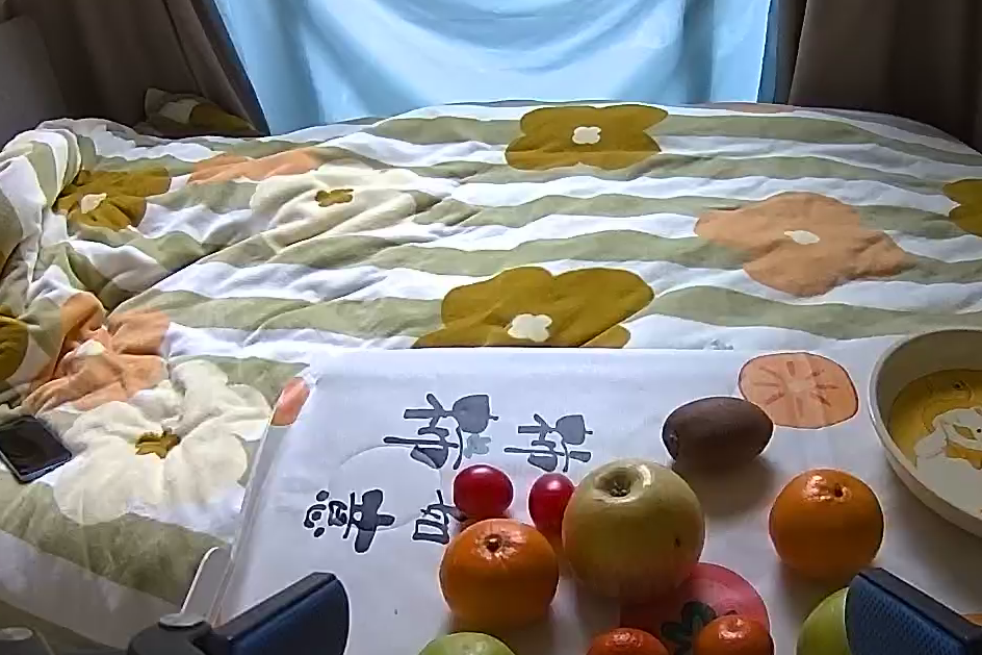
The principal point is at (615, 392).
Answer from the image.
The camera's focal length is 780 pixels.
Where in 3D space is the phone, relative to the camera? Use the camera axes x right, y down, z forward and give the answer in mm.

-687, 49, 755

Find the large yellow apple in the camera frame (x right, y down, z forward) and report its coordinates in mm.

19, 59, 367

